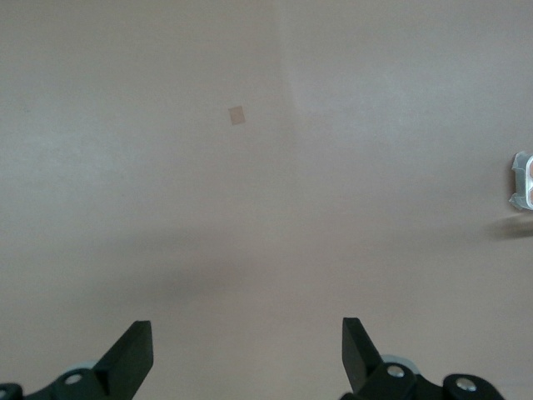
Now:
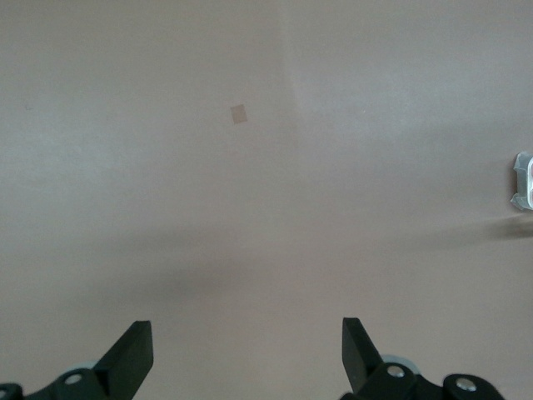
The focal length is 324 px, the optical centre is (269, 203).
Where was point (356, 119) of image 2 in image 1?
[354, 120]
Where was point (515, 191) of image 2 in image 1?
[513, 191]
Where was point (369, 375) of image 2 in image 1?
on the gripper
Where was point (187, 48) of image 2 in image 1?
[185, 50]
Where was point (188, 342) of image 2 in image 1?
[187, 343]
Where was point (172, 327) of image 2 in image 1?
[172, 328]
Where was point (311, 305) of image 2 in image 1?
[310, 306]
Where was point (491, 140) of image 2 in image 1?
[489, 140]
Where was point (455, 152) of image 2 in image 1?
[454, 152]
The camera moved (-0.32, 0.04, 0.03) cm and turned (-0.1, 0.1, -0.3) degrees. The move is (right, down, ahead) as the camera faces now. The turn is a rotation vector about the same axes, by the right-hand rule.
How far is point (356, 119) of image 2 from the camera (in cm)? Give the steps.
Match in image 1: (354, 120)
Lens distortion: small
With the camera's turn undone = (354, 120) rotated by (0.1, -0.1, 0.3) degrees = (354, 120)
Disparity in x = 354 - 356 = -2 px, too small to triangulate
Estimated depth ~ 55.5 cm
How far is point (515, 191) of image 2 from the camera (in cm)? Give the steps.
Match in image 1: (513, 191)
Lens distortion: small
With the camera's turn undone = (513, 191) rotated by (0.1, -0.1, 0.3) degrees = (512, 192)
Disparity in x = 512 - 515 = -3 px, too small to triangulate
Estimated depth ~ 56.8 cm
